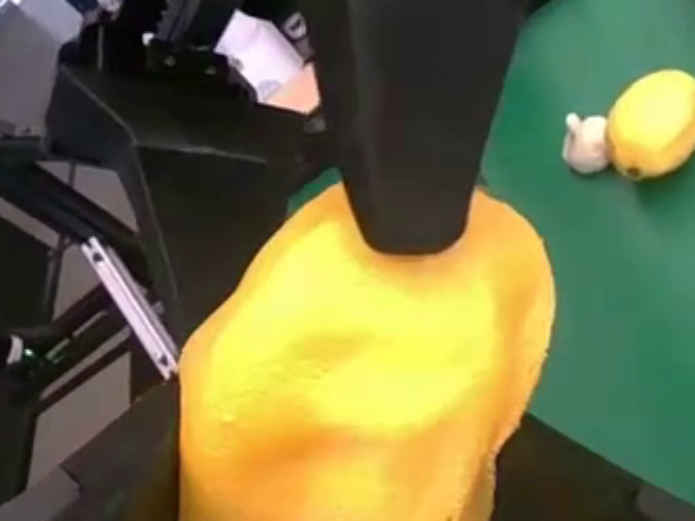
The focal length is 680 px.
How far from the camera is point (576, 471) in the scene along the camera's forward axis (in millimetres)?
78

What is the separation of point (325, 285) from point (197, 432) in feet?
0.081

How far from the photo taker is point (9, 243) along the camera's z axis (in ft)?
10.088

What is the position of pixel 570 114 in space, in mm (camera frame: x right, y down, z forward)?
(151, -100, 492)

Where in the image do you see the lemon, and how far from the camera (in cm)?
[365,409], 7.9 cm

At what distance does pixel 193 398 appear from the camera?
0.084 meters

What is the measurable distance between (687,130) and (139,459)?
1.308 ft

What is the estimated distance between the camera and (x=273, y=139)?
17.3 cm

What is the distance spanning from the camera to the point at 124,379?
2.250 m

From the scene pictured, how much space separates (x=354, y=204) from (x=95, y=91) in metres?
0.097

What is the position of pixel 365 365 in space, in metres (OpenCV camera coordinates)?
(0.002, 0.012, 0.079)

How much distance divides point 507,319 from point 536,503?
22mm

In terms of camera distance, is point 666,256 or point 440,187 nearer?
point 440,187

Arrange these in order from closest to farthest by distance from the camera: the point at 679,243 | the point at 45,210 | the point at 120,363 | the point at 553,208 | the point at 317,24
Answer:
the point at 317,24, the point at 679,243, the point at 553,208, the point at 45,210, the point at 120,363

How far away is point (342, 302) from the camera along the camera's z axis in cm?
8.0

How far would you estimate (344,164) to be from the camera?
0.266 feet

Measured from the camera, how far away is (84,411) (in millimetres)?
2309

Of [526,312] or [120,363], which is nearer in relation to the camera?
[526,312]
